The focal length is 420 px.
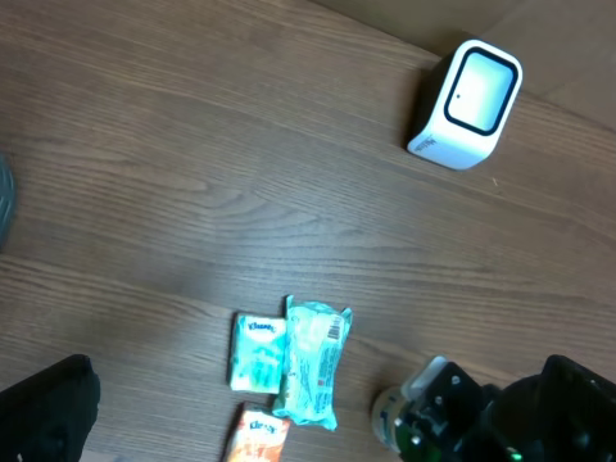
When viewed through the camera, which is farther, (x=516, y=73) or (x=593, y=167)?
(x=593, y=167)

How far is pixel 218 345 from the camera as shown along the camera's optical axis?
43.4cm

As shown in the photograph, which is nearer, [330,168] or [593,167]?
[330,168]

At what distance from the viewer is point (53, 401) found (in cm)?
7.8

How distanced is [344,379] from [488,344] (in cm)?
19.5

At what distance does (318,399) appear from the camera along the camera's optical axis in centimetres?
42.8

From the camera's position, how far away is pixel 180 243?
433mm

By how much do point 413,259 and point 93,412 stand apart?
449 mm

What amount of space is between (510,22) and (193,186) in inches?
15.66

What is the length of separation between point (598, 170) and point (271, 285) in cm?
50.5

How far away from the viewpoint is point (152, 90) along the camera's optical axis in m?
0.44

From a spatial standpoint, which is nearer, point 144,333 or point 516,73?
point 144,333

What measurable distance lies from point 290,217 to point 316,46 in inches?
8.27

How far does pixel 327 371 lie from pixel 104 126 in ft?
1.13

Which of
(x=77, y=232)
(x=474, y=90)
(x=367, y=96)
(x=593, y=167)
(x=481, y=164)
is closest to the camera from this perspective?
(x=77, y=232)

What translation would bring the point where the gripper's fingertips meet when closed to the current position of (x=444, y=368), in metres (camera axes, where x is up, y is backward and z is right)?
(-0.071, -0.222, 0.106)

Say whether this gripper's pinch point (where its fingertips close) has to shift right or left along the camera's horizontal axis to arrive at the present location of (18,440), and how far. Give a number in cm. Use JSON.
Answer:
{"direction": "left", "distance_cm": 4.7}

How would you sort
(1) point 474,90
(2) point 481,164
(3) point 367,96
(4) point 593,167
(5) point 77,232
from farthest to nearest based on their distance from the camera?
(4) point 593,167 > (2) point 481,164 > (3) point 367,96 > (1) point 474,90 > (5) point 77,232

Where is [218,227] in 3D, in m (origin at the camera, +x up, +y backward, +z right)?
(0.004, -0.446, -0.096)

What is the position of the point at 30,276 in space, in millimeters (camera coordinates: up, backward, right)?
(-44, -391, -267)

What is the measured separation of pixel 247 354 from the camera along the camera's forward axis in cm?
41.4

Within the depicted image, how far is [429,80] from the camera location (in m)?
0.53

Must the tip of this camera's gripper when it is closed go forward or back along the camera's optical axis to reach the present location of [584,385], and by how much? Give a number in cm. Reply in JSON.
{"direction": "back", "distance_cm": 2.1}

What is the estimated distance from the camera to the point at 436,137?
1.555 ft

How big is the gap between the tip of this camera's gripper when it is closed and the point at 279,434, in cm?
36.4

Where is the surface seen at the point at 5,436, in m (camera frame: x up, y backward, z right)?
(-0.034, -0.066, -0.050)

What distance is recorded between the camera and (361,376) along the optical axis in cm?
47.5
